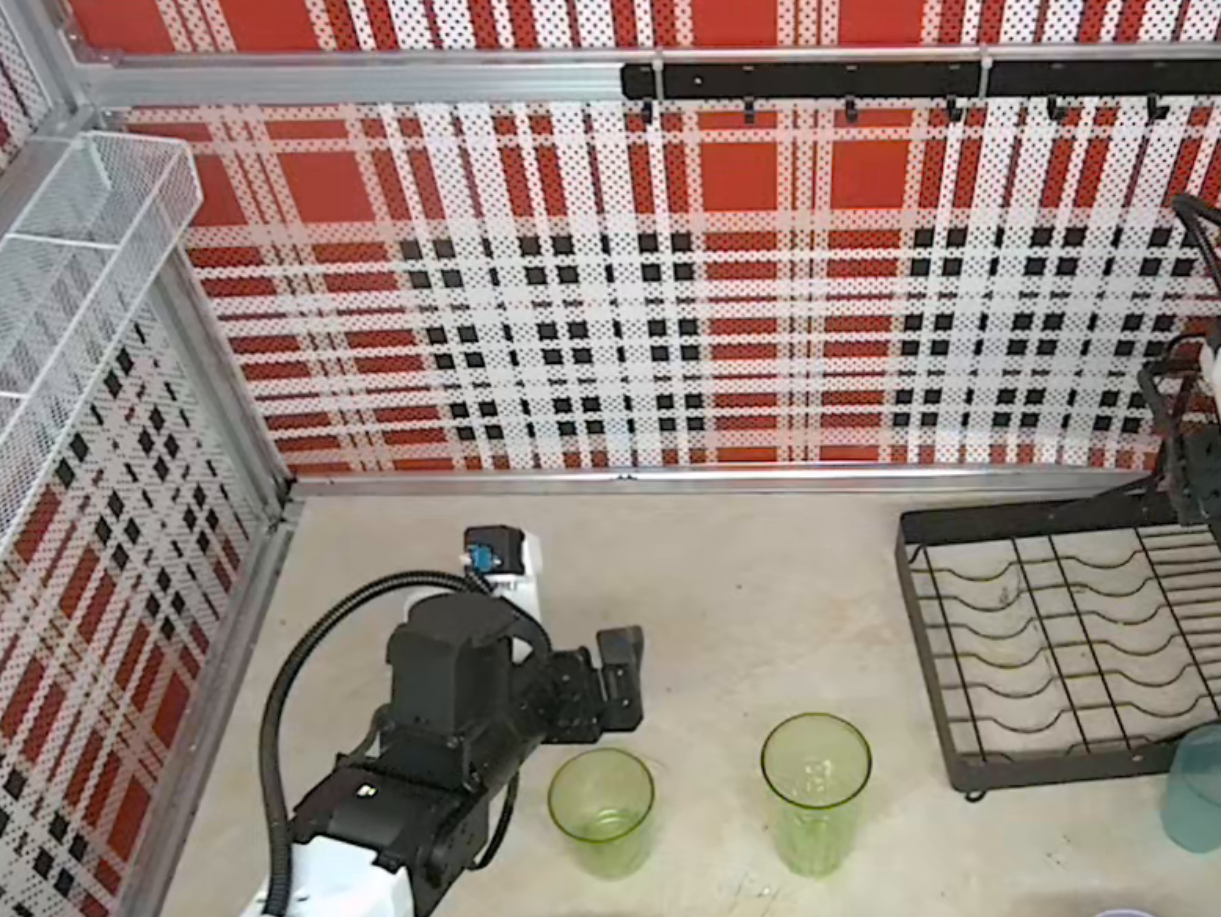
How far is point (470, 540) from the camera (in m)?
0.714
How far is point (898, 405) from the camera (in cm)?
124.4
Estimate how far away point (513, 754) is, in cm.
67.8
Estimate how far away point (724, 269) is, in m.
1.094
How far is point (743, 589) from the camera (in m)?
1.150
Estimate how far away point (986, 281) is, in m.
1.110
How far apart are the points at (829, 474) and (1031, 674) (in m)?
0.364
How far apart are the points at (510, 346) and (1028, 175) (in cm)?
52.6
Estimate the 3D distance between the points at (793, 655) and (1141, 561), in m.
0.359
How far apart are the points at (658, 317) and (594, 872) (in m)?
0.539
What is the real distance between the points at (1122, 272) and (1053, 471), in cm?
26.0
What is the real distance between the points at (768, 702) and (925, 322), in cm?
41.3
